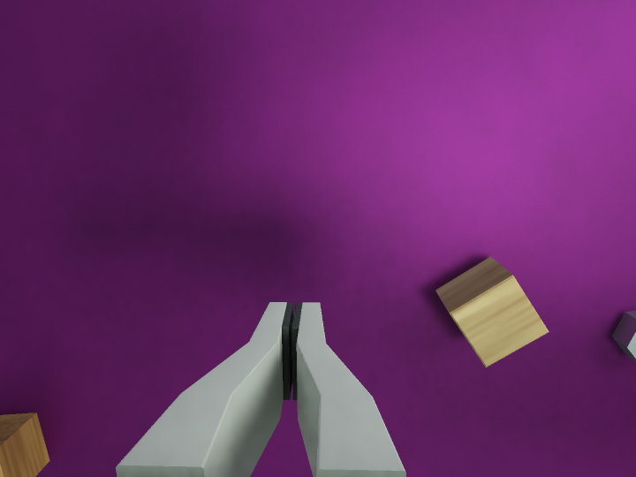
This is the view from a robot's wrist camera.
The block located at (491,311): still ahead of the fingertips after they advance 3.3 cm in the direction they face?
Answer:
yep
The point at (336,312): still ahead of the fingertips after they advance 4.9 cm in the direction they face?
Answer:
yep
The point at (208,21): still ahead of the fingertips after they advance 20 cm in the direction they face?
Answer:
nope
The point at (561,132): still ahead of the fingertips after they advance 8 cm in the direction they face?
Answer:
yep
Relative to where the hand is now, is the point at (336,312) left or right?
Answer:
right
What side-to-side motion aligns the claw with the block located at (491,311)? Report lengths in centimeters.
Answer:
8.5 cm to the right
